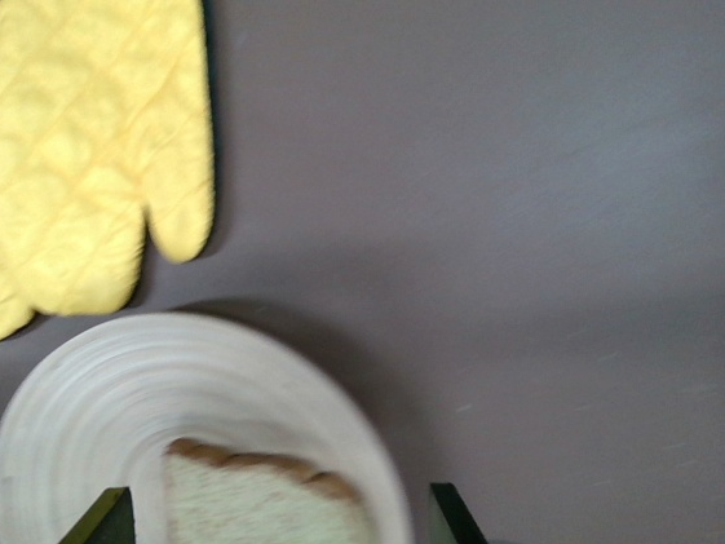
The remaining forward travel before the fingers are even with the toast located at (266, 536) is 6.4 in.
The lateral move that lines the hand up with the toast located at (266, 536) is 0.8 in left.
